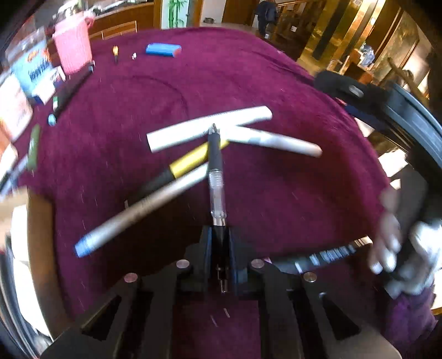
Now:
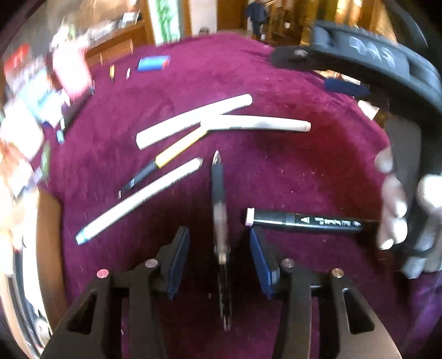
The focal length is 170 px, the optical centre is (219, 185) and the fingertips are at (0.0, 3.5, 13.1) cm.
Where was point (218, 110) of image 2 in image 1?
[237, 120]
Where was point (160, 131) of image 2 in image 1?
[173, 135]
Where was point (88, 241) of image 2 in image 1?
[90, 253]
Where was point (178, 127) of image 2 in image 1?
[194, 133]
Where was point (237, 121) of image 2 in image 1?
[255, 135]
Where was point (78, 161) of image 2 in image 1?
[74, 154]
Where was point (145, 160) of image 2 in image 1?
[156, 165]
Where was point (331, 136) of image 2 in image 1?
[337, 163]
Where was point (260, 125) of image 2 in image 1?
[276, 143]
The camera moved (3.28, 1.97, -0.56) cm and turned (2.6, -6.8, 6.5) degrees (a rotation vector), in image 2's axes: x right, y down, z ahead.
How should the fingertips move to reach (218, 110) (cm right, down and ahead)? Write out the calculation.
Same point in image 1: (237, 120)
Lens distortion: small
With the camera's turn undone = (237, 120) rotated by (-2.6, 6.8, -6.5) degrees = (250, 125)
Disparity in x = 250 - 218 = 32 px
Pixels from centre = 250 - 219 = 31 px
Depth = (focal length · move right - pixels from centre · move ahead) / disparity = (170 · 3.28 - 31 · (-0.56)) / 32 = (557.6 - (-17.36)) / 32 = 574.96 / 32 = 18.0 cm
Right of the camera ≈ -0.2 cm
Down from the camera ≈ -8.6 cm
From the fingertips = (right, down, depth) - fingertips = (-0.2, -8.6, 18.0) - (0.0, 3.5, 13.1) = (-0.2, -12.1, 4.9) cm
Between the fingers? no
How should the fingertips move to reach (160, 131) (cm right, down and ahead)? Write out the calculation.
Same point in image 1: (173, 135)
Lens distortion: too large to triangulate
Depth ≈ 16.0 cm
Right of the camera ≈ -6.1 cm
Down from the camera ≈ -5.5 cm
From the fingertips = (right, down, depth) - fingertips = (-6.1, -5.5, 16.0) - (0.0, 3.5, 13.1) = (-6.1, -9.0, 2.9) cm
Between the fingers? no
